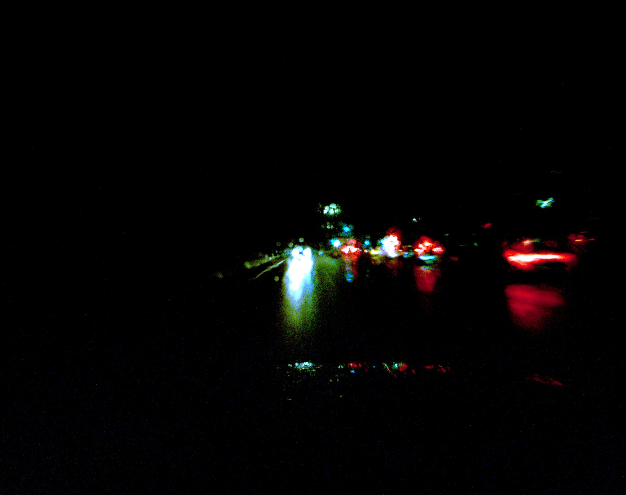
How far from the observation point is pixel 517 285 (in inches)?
326

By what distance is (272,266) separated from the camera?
709 inches

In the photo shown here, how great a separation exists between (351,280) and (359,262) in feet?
35.0

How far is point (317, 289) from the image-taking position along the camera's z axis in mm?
8354

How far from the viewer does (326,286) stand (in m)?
9.30

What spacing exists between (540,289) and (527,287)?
0.45 metres

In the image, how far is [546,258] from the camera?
794cm

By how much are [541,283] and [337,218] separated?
22316mm

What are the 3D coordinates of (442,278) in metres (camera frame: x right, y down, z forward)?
(6.18, 1.37, 10.58)

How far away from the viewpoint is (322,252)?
96.8 ft

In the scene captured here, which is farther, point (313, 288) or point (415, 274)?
point (415, 274)

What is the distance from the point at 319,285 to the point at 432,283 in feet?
15.6

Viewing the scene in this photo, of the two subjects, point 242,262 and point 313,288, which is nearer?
point 313,288

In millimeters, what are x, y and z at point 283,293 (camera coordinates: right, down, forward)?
(-1131, 1603, 8175)

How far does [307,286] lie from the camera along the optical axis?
9384 mm

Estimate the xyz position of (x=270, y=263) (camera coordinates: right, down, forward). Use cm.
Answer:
(-415, 122, 2066)

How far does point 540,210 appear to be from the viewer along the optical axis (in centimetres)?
2890

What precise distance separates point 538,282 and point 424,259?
8.64m

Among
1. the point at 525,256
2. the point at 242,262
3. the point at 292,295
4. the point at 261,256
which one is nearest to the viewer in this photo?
the point at 292,295

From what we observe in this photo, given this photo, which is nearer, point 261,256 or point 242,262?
point 242,262

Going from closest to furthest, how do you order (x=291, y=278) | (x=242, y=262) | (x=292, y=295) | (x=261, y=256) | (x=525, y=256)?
(x=292, y=295), (x=525, y=256), (x=291, y=278), (x=242, y=262), (x=261, y=256)

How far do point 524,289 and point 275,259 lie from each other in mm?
21668

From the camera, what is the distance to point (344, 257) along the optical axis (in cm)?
2934
